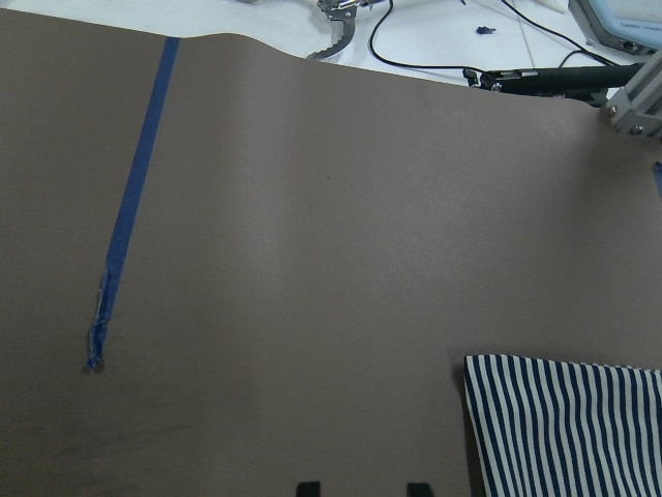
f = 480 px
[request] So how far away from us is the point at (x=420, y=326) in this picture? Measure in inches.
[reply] The depth is 11.3 in.
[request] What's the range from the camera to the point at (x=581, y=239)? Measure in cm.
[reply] It's 34.8 cm away.
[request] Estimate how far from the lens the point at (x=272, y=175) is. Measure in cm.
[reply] I'd estimate 32.1 cm.
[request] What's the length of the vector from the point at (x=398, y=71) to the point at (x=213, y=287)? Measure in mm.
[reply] Estimated: 399 mm.
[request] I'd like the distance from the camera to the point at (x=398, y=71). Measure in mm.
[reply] It's roughly 564 mm from the lens.
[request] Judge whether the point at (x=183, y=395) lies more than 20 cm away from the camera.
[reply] Yes
